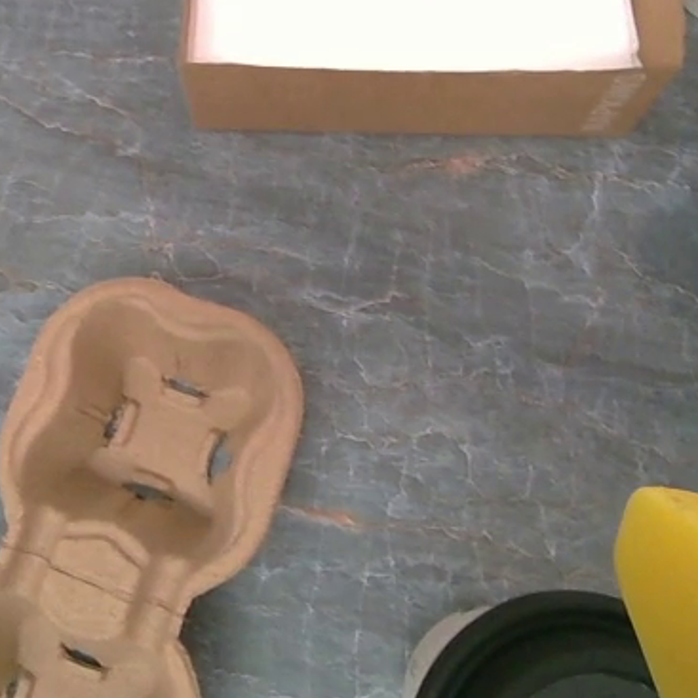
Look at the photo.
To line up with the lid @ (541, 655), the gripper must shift right.
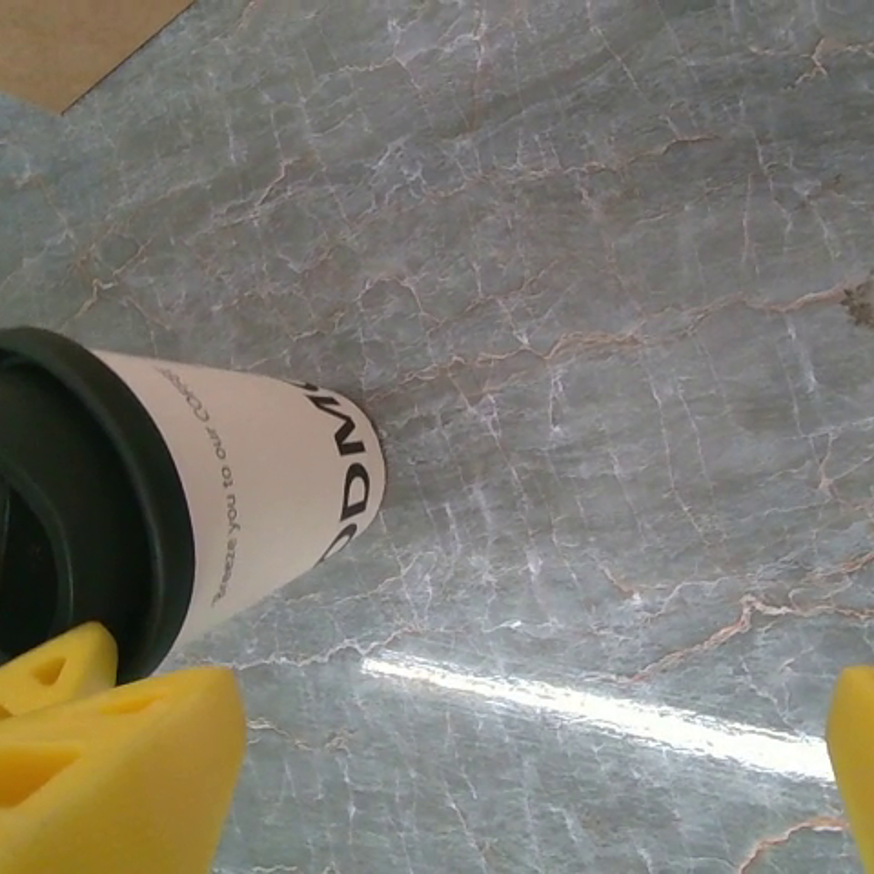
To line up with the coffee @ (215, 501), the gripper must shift left.
